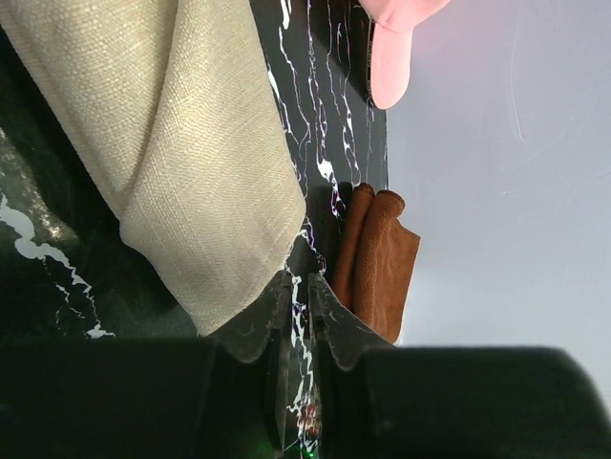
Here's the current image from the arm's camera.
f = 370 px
Q: Which is farther out, the surface at column 316, row 231 or the surface at column 245, row 350?
A: The surface at column 316, row 231
Q: which is deeper the surface at column 140, row 303 or the surface at column 94, row 207
A: The surface at column 140, row 303
Q: What's the front-to-back distance from the surface at column 325, row 75 to the surface at column 482, row 181, relative to the camera?
A: 206mm
Q: The surface at column 304, row 61 is how far from the camera?
A: 236mm
